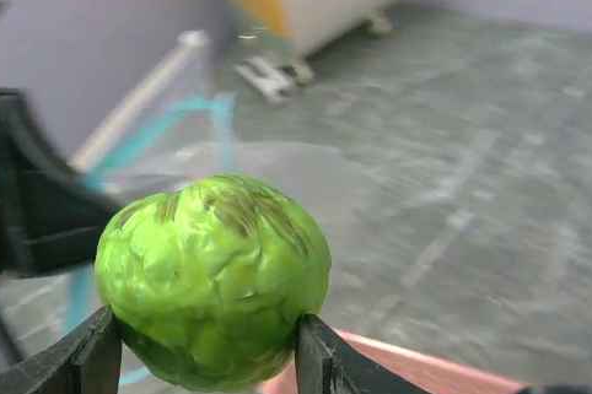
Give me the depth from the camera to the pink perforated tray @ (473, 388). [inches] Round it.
The depth is 12in.

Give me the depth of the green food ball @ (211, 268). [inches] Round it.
The depth is 5in.

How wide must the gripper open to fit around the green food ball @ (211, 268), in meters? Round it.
About 0.07m.

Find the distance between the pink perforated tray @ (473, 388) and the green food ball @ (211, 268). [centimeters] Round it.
26cm or so.

